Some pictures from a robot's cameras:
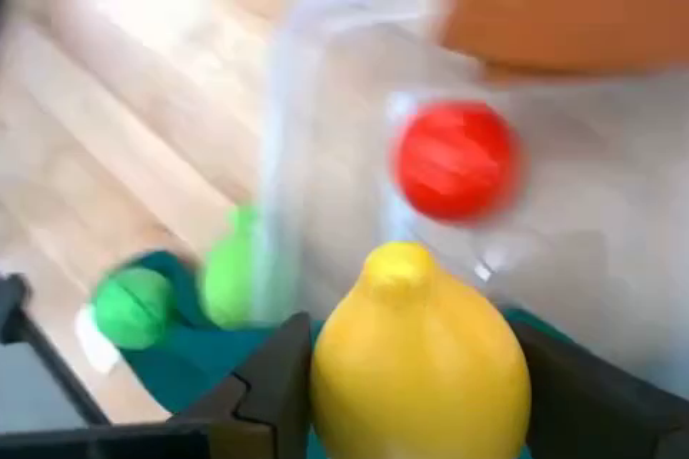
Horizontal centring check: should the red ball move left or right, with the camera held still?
left
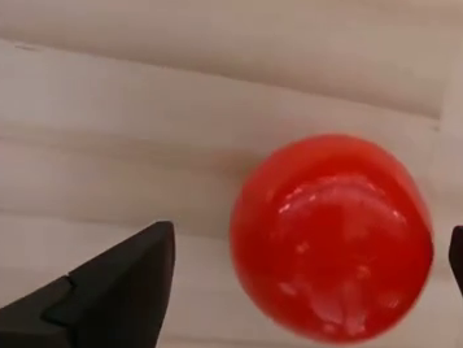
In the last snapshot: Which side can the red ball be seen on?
right
